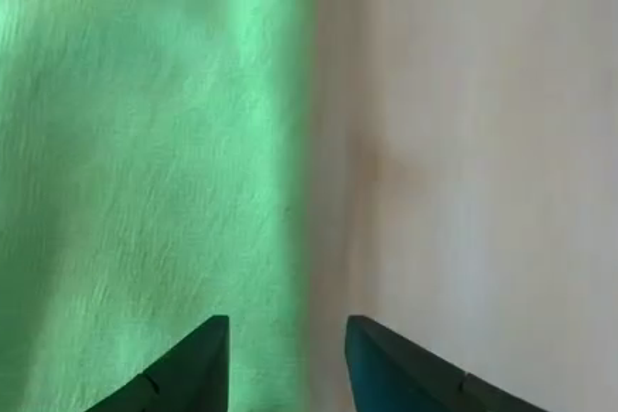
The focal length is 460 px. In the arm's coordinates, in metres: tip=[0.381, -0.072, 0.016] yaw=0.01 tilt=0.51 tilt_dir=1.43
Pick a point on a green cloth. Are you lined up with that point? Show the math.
Green cloth: pixel (50, 142)
Where the gripper would land: (284, 338)
Offset right in the image ~ -0.067 m
Offset up in the image ~ 0.056 m
Image right, in the arm's axes = (cos(yaw), sin(yaw)) = (cos(0.01), sin(0.01)) = (1.000, 0.010)
Image up, in the arm's axes = (-sin(yaw), cos(yaw)) = (-0.010, 1.000)
Move = offset right * image right + offset up * image up = -0.067 * (1.000, 0.010) + 0.056 * (-0.010, 1.000) = (-0.068, 0.055) m
Goal = tip + move = (0.381, -0.072) + (-0.068, 0.055) = (0.313, -0.017) m
Distance to move = sqrt((-0.068)**2 + 0.055**2) = 0.087 m
Lined up (within 0.02 m)? 0.087 >= 0.02, so no
